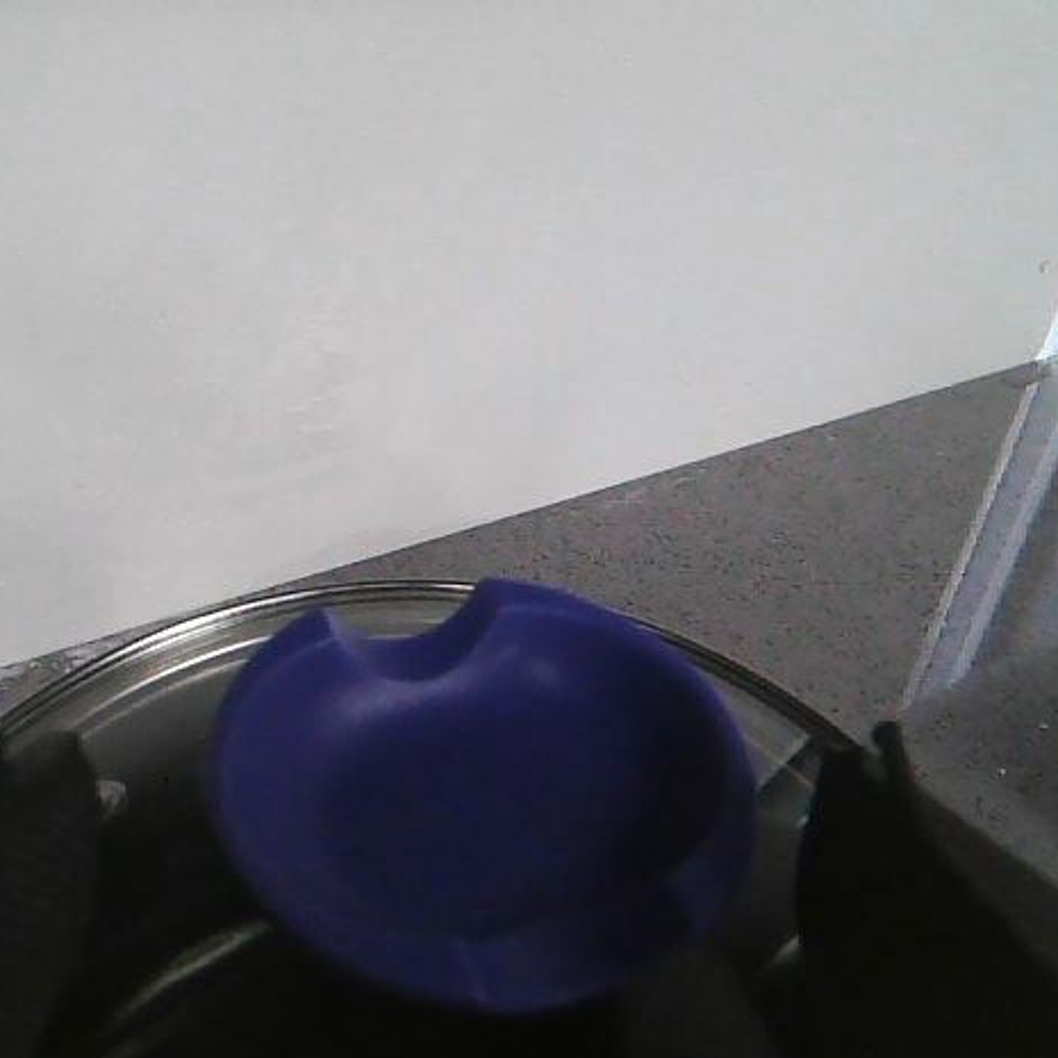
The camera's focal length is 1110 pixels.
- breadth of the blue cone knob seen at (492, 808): 6.1 centimetres
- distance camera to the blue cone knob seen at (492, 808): 13.2 centimetres
